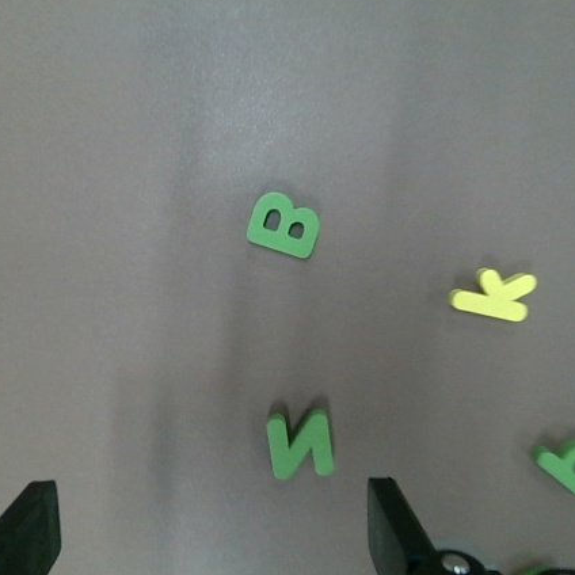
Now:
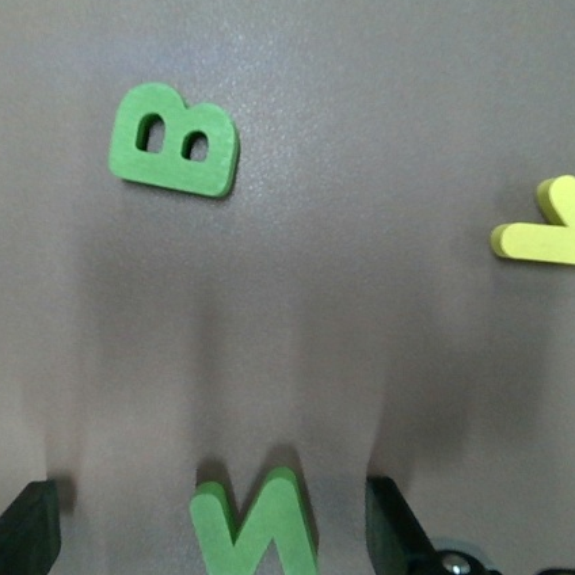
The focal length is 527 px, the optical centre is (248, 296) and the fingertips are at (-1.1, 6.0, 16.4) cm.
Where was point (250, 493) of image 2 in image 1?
[299, 422]
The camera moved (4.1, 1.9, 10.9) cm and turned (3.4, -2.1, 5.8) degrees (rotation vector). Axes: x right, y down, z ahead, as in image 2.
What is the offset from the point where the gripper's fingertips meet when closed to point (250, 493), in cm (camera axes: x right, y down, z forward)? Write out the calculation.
In image 1: (299, 422)
Lens distortion: small
With the camera's turn undone = (299, 422) rotated by (-3.4, 2.1, -5.8) degrees = (334, 449)
Disparity in x = 334 - 250 = 84 px
Pixels from centre = 334 - 248 = 86 px
Depth = (focal length * move right - pixels from centre * move ahead) / disparity = (527 * 4.1 - 86 * 10.9) / 84 = (2160.7 - 937.4) / 84 = 1223.3 / 84 = 14.6 cm
Right of the camera = (x - centre x) * depth / focal length = (250 - 248) * 14.6 / 527 = 0.1 cm
Down from the camera = (y - centre y) * depth / focal length = (493 - 296) * 14.6 / 527 = 5.5 cm
Offset = (right, down, depth) - fingertips = (0.1, 5.5, 14.6) - (-1.1, 6.0, 16.4) = (1.2, -0.5, -1.8) cm
Between the fingers? yes
